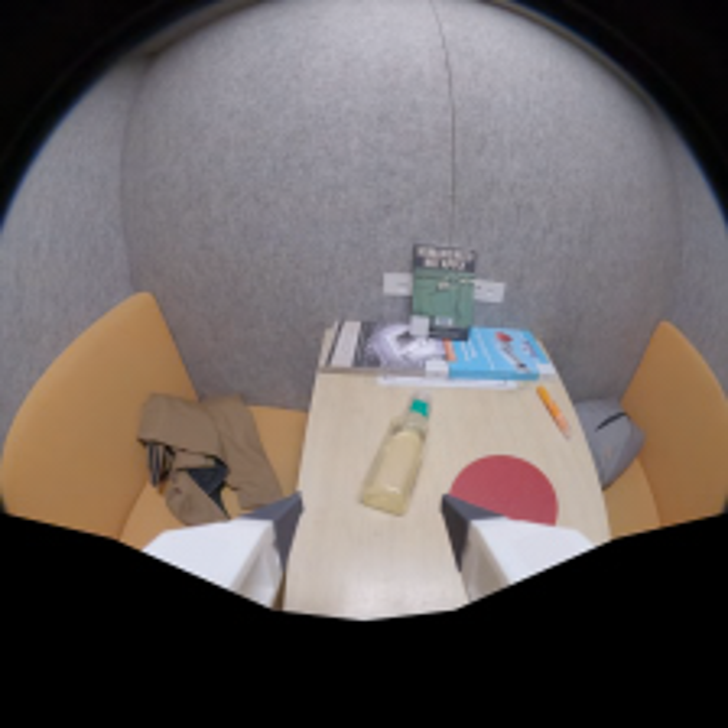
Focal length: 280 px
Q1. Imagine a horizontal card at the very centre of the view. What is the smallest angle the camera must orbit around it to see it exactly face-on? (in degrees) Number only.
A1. 53

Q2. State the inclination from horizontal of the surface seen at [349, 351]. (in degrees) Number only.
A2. 2

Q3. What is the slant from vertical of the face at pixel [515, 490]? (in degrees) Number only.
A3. 88

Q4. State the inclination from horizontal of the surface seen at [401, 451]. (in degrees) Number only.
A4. 3

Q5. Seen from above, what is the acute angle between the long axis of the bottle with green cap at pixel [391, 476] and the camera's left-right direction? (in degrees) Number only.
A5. 71

